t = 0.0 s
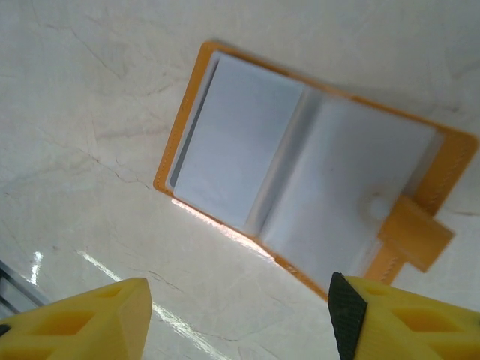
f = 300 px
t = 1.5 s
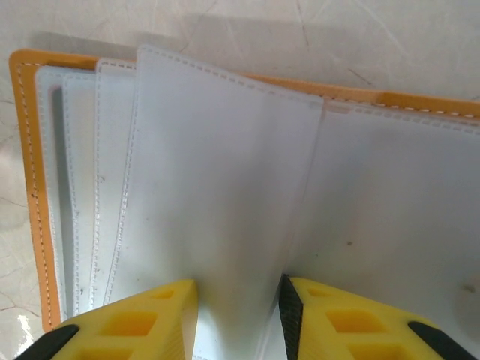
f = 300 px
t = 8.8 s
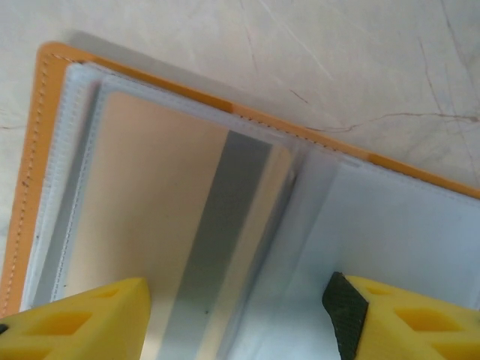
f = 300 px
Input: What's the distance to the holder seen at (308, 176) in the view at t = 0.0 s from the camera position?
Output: 16.5 cm, roughly.
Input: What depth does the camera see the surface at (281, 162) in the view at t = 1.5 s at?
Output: Depth: 7.1 cm.
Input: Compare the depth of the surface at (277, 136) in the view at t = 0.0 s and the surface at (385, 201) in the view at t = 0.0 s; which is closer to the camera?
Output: That's the surface at (385, 201) in the view at t = 0.0 s.
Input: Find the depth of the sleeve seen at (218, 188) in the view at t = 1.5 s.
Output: It's 7.6 cm away.
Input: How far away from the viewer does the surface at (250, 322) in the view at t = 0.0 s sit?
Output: That's 20.5 cm.
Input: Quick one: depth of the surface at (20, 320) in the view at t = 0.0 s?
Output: About 6.6 cm from the camera.
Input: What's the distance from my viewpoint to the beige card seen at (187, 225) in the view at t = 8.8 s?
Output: I'd say 9.4 cm.
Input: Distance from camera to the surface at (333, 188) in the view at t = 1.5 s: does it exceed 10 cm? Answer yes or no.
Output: no
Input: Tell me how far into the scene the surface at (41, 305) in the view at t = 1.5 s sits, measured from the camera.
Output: Roughly 11.3 cm.
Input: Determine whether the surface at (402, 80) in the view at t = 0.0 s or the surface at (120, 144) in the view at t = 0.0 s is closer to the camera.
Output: Closer: the surface at (402, 80) in the view at t = 0.0 s
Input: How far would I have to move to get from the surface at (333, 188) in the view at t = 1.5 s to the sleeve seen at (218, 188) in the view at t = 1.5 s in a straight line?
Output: They're about 2.9 cm apart.
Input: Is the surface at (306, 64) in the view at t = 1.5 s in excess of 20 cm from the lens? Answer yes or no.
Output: no
